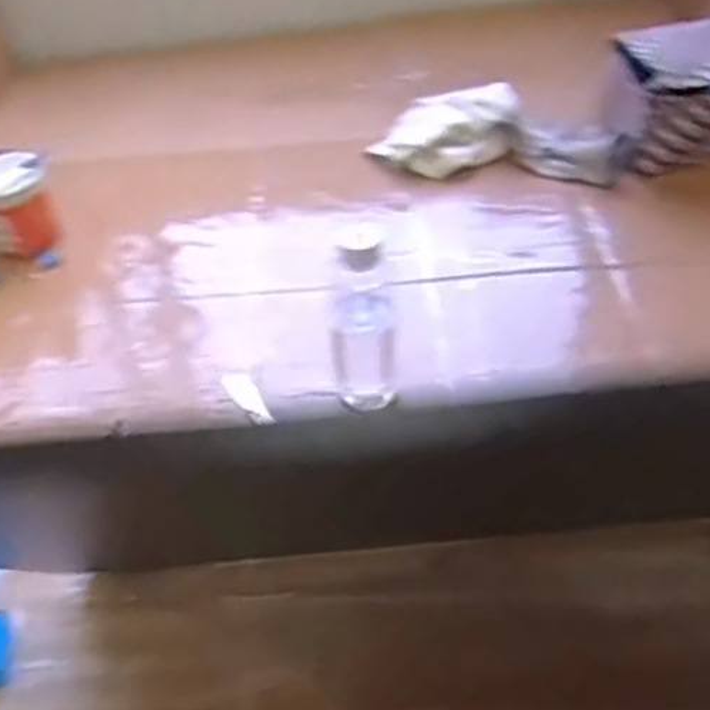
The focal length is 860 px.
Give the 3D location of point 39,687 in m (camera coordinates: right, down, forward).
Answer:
(-0.231, 0.243, 0.614)

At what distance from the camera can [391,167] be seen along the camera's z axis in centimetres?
110.0

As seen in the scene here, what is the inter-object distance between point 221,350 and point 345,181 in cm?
36.2

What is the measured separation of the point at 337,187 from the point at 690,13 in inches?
26.98

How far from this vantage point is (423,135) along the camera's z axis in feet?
3.646

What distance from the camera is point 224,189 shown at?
1.135 metres

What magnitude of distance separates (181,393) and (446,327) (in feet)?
0.907

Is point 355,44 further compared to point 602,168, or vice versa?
point 355,44

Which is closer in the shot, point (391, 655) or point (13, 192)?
point (391, 655)

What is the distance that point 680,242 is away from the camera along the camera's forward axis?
3.235ft

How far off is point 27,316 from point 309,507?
1.357ft

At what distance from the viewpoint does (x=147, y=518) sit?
31.96 inches

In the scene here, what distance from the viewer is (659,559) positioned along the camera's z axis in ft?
2.142

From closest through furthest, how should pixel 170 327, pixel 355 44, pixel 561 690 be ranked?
pixel 561 690 → pixel 170 327 → pixel 355 44

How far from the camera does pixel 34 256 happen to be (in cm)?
101.7

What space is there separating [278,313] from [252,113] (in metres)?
0.568

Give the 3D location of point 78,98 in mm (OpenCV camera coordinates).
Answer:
(-431, -400, 1318)

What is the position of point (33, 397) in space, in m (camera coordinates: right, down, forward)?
(-0.317, 0.042, 0.828)

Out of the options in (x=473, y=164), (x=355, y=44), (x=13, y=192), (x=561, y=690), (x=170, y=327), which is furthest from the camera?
(x=355, y=44)

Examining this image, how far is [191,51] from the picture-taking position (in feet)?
4.195

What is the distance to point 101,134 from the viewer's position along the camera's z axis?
1.333 m

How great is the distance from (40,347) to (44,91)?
55.2cm
